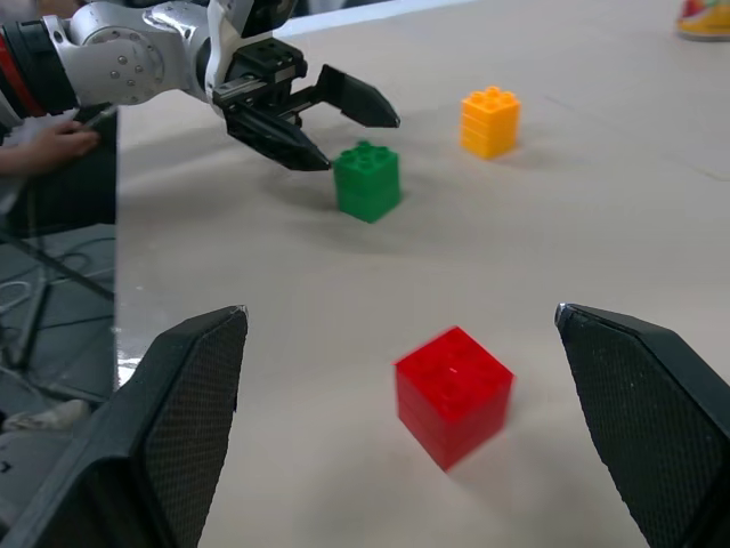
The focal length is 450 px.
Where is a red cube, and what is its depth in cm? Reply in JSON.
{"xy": [452, 385], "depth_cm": 15.0}
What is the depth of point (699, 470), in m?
0.061
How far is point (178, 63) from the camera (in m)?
0.300
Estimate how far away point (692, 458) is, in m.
0.062
